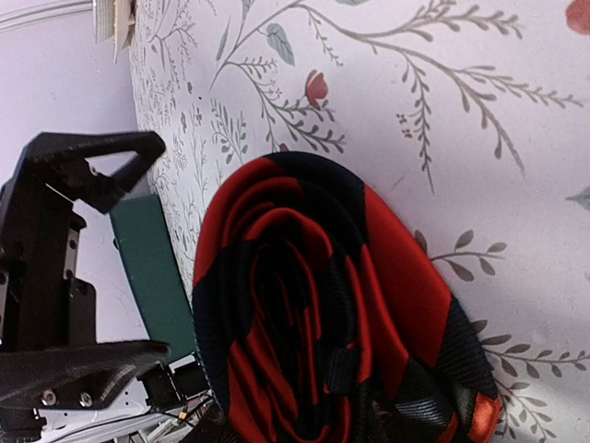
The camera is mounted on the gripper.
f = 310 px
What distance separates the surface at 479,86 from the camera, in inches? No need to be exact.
2 inches

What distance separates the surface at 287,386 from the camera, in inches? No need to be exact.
3 inches

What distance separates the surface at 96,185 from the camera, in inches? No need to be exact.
6 inches

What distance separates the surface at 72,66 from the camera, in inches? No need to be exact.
19 inches

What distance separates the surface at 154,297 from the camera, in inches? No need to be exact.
18 inches

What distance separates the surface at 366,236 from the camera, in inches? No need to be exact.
3 inches

